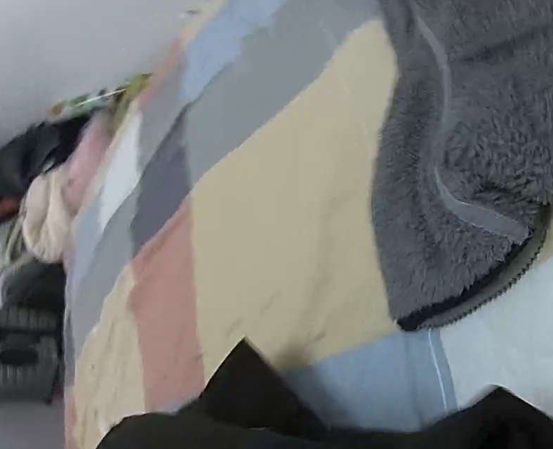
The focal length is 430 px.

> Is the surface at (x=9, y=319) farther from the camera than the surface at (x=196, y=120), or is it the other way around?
surface at (x=9, y=319)
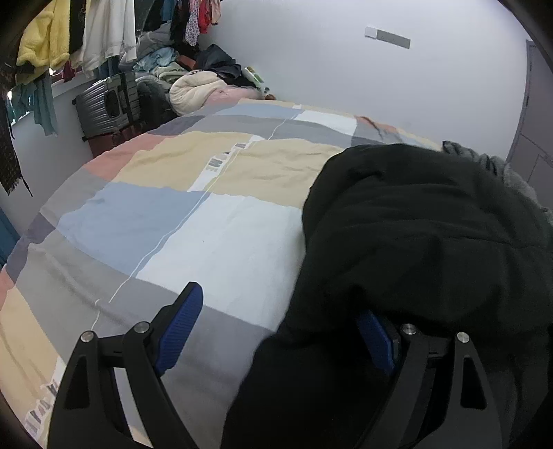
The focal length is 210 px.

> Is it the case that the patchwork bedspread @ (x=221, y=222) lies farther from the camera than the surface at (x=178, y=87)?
no
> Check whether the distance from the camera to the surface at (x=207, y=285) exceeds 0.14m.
yes
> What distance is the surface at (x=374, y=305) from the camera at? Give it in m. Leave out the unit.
0.09
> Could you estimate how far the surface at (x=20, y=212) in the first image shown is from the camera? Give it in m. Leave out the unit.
1.75
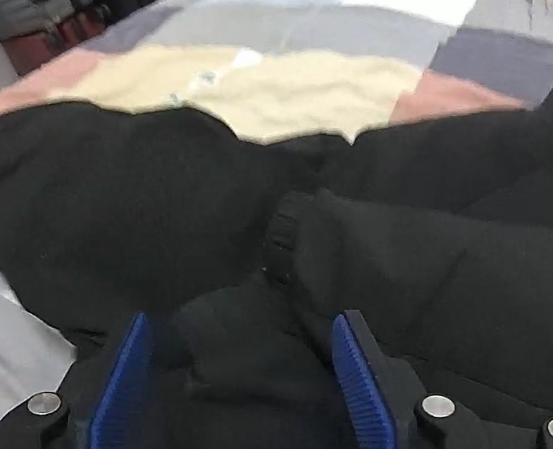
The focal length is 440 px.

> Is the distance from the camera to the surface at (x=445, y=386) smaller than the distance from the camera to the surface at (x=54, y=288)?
yes
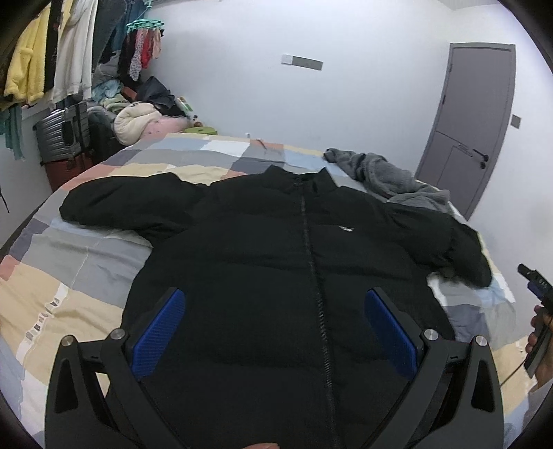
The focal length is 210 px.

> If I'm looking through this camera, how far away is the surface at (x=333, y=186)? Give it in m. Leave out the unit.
0.57
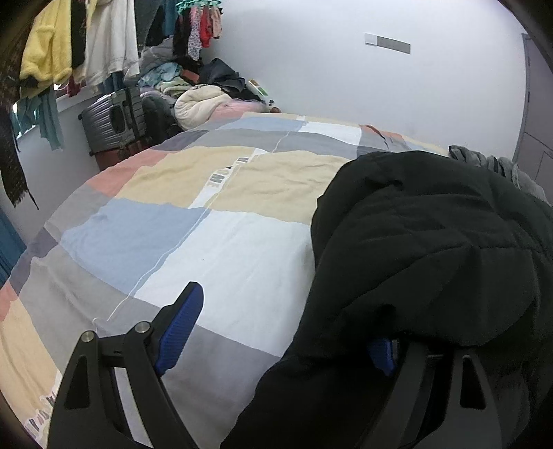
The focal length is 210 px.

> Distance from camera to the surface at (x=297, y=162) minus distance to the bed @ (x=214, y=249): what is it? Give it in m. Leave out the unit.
0.16
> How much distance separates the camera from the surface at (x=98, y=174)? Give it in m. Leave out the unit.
0.41
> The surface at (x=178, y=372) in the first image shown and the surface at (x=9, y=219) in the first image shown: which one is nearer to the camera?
surface at (x=178, y=372) in the first image shown
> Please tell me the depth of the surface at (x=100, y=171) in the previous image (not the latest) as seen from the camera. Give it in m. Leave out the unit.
0.58
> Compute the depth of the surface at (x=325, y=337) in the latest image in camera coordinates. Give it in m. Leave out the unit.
0.10
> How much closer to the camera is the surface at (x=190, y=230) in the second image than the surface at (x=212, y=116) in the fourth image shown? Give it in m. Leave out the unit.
1.47
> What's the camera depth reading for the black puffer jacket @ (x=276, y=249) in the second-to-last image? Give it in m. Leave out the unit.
0.37
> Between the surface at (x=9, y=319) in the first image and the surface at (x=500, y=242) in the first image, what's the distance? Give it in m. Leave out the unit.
2.01
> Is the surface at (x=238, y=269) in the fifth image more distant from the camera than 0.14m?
yes
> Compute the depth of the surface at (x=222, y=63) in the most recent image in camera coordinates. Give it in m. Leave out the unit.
1.29
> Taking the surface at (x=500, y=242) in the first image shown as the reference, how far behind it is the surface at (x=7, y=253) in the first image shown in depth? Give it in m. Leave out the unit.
1.56
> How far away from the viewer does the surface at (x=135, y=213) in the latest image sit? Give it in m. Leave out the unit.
0.29
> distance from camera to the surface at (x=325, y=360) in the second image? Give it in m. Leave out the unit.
0.12
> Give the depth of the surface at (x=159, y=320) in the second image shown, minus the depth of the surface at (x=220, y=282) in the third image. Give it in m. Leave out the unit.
-0.15
